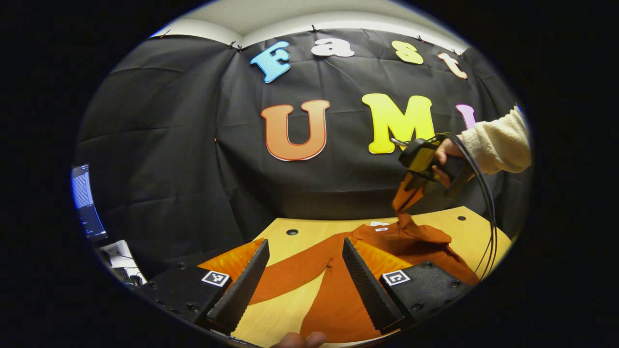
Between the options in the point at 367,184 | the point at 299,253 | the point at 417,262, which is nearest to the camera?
the point at 417,262

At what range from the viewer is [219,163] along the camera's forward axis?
0.70m

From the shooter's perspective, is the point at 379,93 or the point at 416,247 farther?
the point at 379,93

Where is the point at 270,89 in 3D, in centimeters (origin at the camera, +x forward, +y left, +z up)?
(64.4, 19.1, 50.7)

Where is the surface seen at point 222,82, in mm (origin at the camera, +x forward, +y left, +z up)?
(615, 489, 612)

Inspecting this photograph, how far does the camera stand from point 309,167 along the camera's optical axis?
2.188ft

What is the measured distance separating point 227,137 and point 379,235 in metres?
0.86

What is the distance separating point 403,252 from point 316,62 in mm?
990

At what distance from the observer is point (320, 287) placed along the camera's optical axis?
301 millimetres

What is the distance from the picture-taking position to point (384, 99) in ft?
1.74

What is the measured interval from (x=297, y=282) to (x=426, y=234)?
0.48 m

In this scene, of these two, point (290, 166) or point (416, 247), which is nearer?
point (416, 247)

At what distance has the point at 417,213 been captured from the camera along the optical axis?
620mm

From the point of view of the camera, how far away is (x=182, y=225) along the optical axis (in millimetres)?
539

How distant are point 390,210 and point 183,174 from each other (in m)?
1.00

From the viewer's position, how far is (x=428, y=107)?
0.48 meters

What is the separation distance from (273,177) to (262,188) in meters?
0.10

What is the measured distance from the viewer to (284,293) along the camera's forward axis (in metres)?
0.28

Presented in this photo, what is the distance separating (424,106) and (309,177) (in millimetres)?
674

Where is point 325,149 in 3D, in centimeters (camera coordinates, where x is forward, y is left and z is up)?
(64.2, -7.1, 13.6)

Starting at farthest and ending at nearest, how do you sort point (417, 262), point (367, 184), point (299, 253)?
point (367, 184)
point (299, 253)
point (417, 262)

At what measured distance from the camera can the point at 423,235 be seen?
1.339 feet

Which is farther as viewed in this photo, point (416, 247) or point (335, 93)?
point (335, 93)
